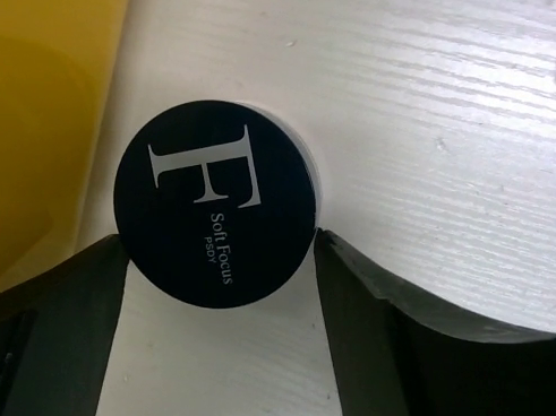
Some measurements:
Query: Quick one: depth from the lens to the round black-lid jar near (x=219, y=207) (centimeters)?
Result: 13.4cm or so.
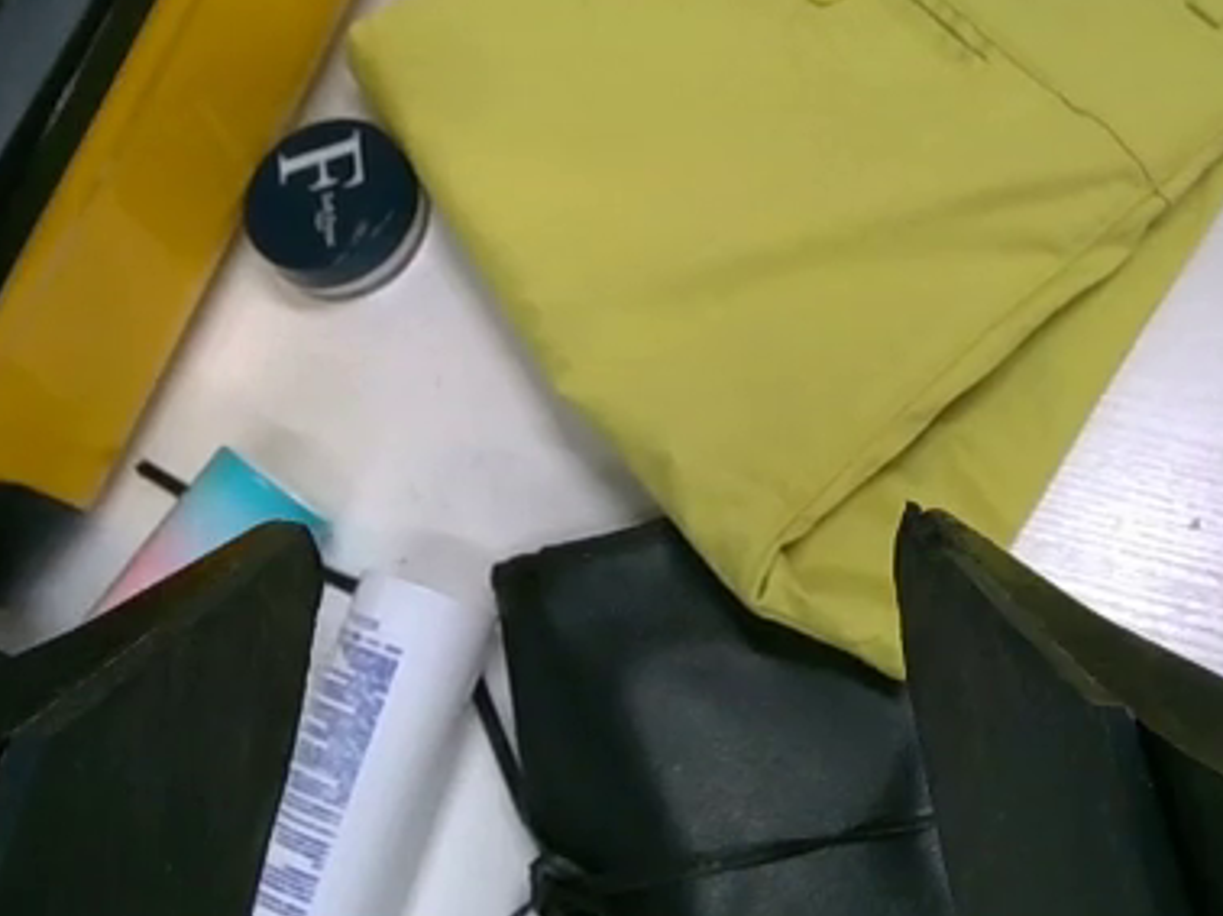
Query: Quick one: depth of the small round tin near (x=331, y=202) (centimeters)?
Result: 45.7cm or so.
